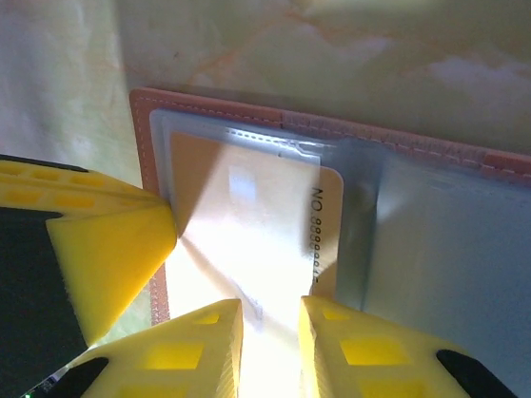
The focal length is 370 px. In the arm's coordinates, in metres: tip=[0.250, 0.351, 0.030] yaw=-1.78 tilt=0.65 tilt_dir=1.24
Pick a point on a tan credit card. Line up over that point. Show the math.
Tan credit card: pixel (259, 213)
Where the gripper would land: (294, 293)
Offset right in the image ≈ -0.011 m
Offset up in the image ≈ 0.021 m
Image right, in the arm's axes = (cos(yaw), sin(yaw)) = (cos(-1.78), sin(-1.78)) = (-0.208, -0.978)
Image up, in the arm's axes = (-sin(yaw), cos(yaw)) = (0.978, -0.208)
Move = offset right * image right + offset up * image up = -0.011 * (-0.208, -0.978) + 0.021 * (0.978, -0.208) = (0.023, 0.006) m
Target = tip + move = (0.250, 0.351) + (0.023, 0.006) = (0.273, 0.357) m
Length of the move = sqrt(0.023^2 + 0.006^2) = 0.024 m
Lined up before the move (within 0.02 m)? 0.024 >= 0.02, so no
